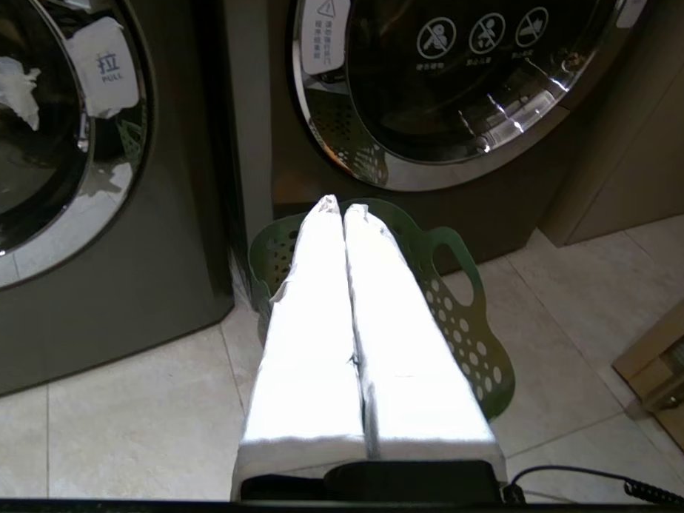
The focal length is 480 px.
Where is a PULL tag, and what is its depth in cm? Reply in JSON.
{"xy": [332, 10], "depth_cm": 51.8}
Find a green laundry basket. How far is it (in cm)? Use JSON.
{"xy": [480, 354], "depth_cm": 61.9}
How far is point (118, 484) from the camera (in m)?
0.742
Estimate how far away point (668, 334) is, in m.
0.766
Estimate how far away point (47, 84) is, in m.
0.496
